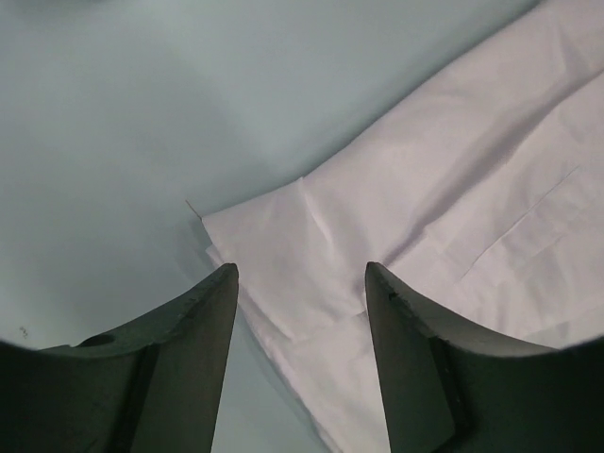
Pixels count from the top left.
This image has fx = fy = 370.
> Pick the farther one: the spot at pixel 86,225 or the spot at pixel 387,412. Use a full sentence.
Between the spot at pixel 86,225 and the spot at pixel 387,412, the more distant from the lens is the spot at pixel 86,225.
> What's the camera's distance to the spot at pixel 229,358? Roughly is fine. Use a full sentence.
The spot at pixel 229,358 appears at a camera distance of 249 mm.
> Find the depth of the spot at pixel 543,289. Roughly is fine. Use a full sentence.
From where the picture was taken, the spot at pixel 543,289 is about 257 mm away.
